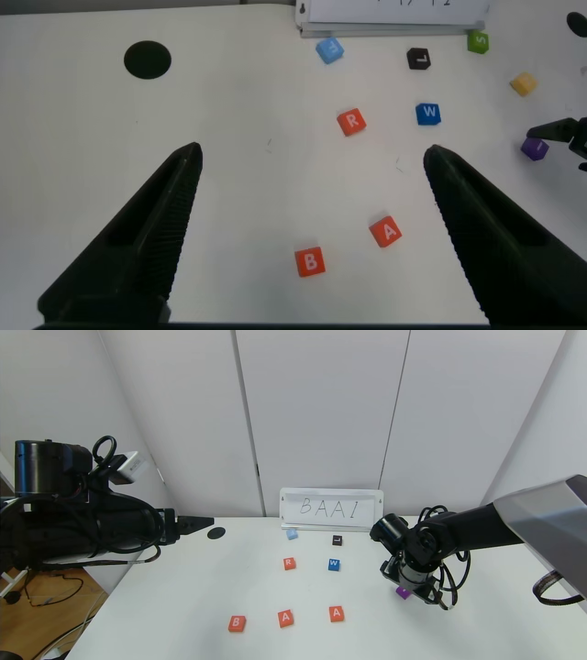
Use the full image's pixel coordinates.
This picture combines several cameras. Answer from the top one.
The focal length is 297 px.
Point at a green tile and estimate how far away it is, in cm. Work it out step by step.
Position in the image: (477, 41)
Endpoints: (478, 30), (478, 53)
Apparent size = 53 - 30 = 23 px
Actual size ≈ 3.8 cm
Distance from the camera = focal length * actual size / apparent size = 297 * 3.8 / 23 = 49.1 cm
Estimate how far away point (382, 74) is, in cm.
45.7
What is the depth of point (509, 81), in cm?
50.8
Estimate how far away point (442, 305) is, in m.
0.379
